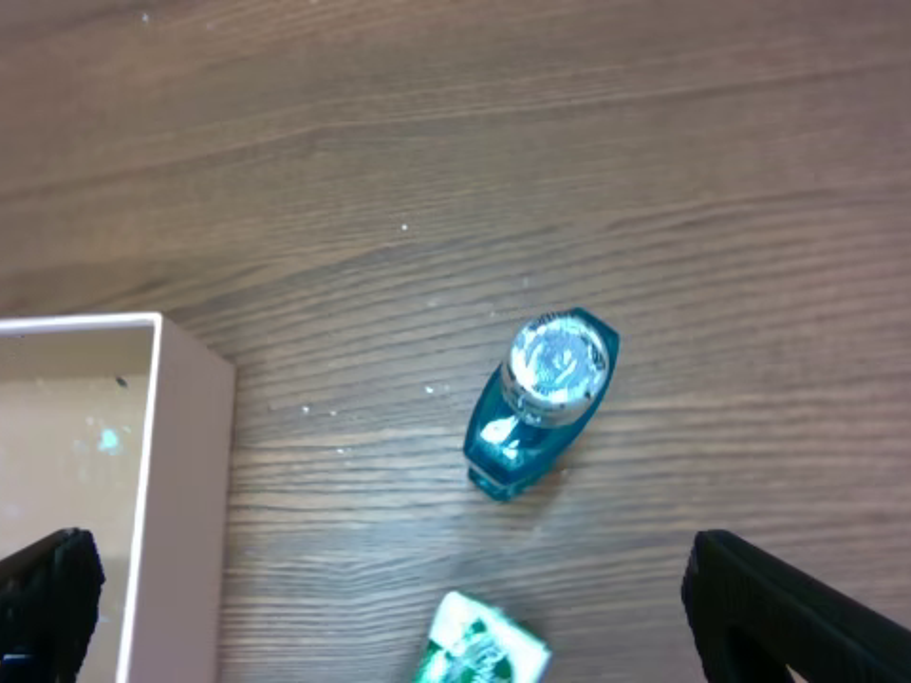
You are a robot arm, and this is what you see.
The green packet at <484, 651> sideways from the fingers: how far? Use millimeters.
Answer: 48 mm right
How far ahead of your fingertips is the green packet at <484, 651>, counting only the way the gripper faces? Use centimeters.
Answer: about 13.5 cm
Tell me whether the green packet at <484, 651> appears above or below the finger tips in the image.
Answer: below
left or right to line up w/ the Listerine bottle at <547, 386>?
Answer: right
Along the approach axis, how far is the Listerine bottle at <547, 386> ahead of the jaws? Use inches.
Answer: about 3.6 in
